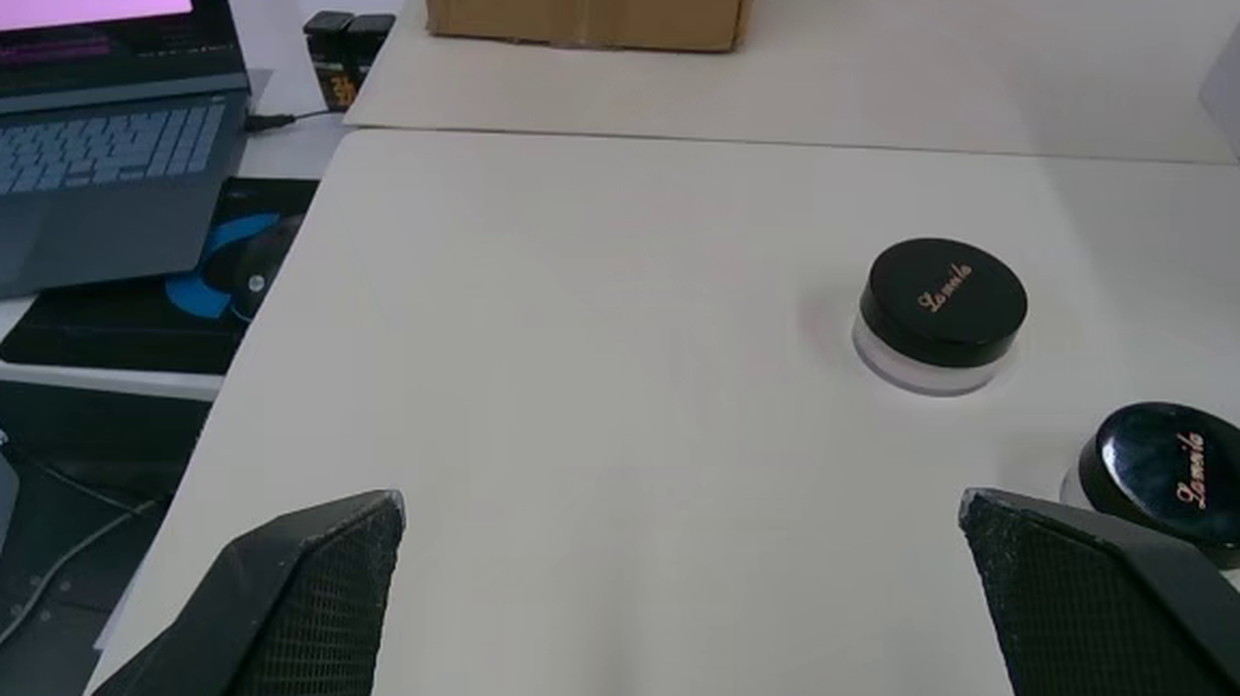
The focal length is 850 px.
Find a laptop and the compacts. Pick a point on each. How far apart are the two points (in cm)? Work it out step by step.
Laptop: pixel (71, 112), depth ≈ 68.5 cm
Compacts: pixel (946, 314), depth ≈ 27.2 cm
Difference across the image ≈ 58.5 cm
Depth difference = 68.5 - 27.2 = 41.3 cm
Straight-line distance = √(difference across the image² + depth difference²) = √(58.5² + 41.3²) = 71.6 cm
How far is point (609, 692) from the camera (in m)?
0.219
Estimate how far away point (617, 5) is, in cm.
42.3
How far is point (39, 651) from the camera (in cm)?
92.1
